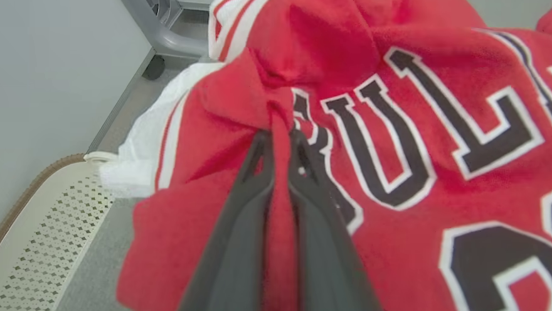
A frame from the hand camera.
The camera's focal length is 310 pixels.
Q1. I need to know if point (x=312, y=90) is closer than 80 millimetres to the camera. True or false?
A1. False

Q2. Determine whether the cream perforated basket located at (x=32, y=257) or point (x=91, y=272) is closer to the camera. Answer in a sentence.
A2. Point (x=91, y=272) is nearer the lens.

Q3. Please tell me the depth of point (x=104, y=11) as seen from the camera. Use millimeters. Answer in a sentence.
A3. That's 504 millimetres.

